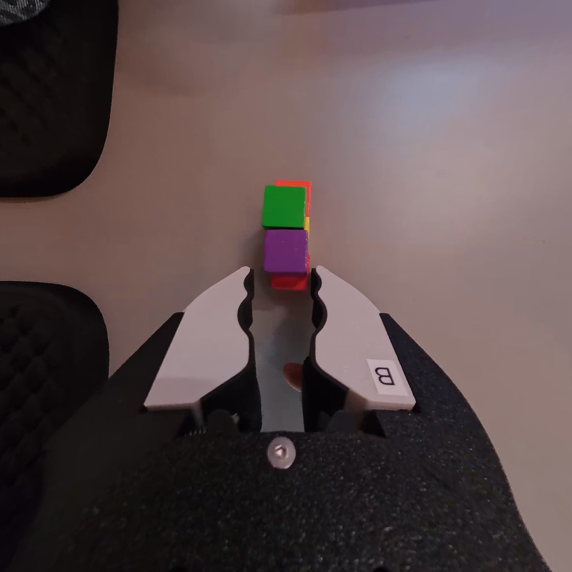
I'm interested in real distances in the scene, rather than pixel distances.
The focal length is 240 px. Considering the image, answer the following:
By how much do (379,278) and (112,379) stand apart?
13.5 centimetres

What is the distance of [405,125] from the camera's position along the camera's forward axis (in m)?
0.150

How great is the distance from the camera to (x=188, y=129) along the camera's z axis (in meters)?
0.166

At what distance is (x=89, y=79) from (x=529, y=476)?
1.181ft

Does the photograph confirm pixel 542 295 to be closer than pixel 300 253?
No

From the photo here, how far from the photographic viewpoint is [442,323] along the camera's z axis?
14.0 cm

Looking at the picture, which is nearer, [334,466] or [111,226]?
[334,466]

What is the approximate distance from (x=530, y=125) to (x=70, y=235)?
303mm

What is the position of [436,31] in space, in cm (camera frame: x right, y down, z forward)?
(9.5, -16.1, 15.2)

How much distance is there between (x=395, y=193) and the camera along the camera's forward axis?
0.148 m

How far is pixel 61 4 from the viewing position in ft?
0.534

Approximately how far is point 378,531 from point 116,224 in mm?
201

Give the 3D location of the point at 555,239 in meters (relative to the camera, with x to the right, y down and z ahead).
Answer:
(0.153, -0.026, 0.137)

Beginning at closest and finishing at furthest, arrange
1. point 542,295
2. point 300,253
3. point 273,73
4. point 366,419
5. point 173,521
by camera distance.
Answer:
point 173,521
point 366,419
point 300,253
point 542,295
point 273,73

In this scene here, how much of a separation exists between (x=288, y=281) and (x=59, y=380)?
0.495ft

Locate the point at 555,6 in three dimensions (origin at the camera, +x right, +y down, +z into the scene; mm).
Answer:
(163, -169, 145)

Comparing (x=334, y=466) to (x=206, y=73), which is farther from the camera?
(x=206, y=73)

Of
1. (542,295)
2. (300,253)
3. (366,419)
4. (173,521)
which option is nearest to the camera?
(173,521)

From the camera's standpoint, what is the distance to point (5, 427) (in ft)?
0.474

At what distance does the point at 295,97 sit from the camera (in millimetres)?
159

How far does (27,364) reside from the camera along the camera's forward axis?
14.6cm

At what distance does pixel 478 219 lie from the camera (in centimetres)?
14.2

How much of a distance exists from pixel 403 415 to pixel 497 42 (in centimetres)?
22.5
